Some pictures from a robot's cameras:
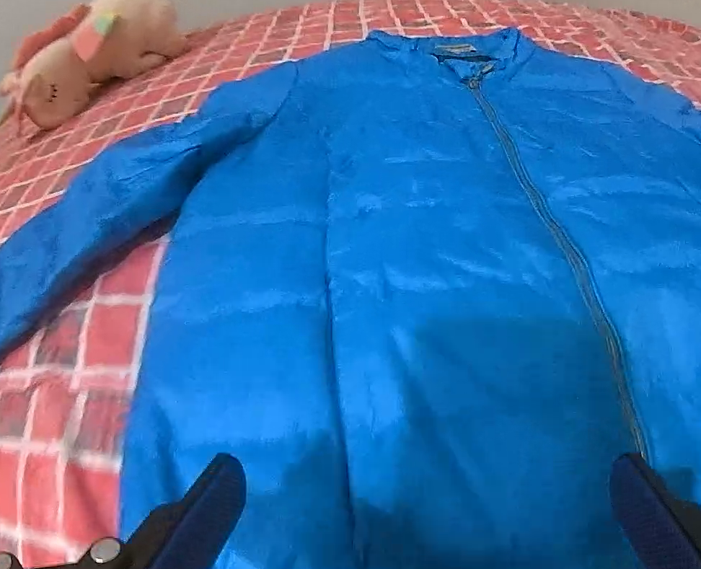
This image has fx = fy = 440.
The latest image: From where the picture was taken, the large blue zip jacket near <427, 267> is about 21.3cm away.
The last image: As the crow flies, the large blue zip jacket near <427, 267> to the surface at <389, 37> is 33.5cm.
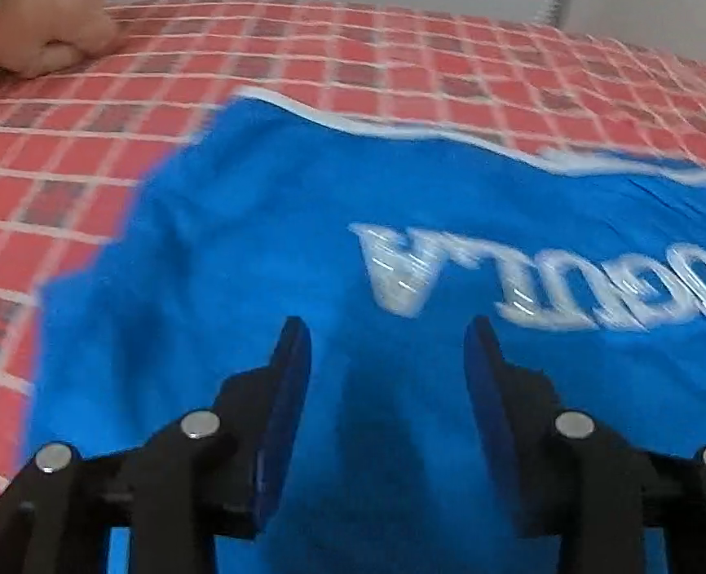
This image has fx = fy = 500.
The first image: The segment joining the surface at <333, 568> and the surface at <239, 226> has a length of 18.8cm.
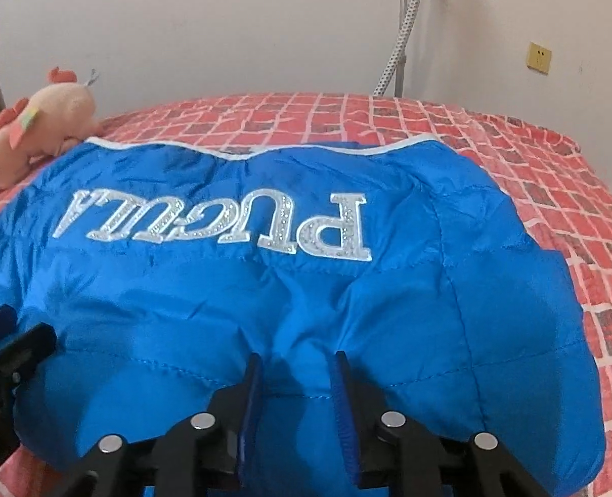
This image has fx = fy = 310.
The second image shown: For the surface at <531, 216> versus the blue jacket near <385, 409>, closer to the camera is the blue jacket near <385, 409>.
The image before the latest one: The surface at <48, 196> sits 28.7cm from the camera.
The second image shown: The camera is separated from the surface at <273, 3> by 52.7cm.
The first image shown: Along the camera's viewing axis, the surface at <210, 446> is 16.8cm out.
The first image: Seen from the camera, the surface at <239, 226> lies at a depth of 25.4cm.
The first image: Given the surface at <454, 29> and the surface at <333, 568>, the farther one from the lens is the surface at <454, 29>.
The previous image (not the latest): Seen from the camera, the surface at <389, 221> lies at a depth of 21.4cm.
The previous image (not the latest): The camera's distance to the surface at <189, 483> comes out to 6.9cm.
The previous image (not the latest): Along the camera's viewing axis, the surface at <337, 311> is 18.5cm out.
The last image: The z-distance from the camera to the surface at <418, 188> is 19.4cm.
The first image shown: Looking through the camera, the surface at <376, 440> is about 16.4cm away.
